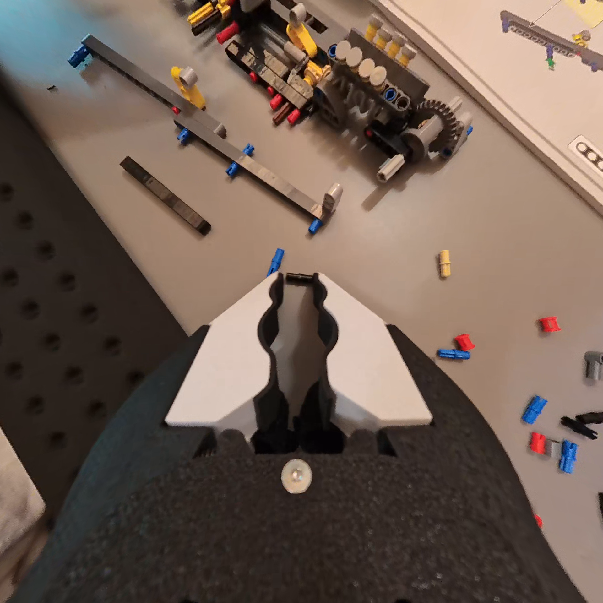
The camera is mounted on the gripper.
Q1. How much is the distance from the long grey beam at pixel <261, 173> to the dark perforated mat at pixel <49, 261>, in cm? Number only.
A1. 12.7

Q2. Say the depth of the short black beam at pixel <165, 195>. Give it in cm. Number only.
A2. 15.7

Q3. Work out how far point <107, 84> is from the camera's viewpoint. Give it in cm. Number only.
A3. 17.3

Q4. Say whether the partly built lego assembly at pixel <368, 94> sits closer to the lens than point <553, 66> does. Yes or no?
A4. yes

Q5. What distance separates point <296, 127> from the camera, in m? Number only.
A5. 0.168

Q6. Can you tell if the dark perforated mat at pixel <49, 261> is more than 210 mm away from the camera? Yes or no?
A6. no

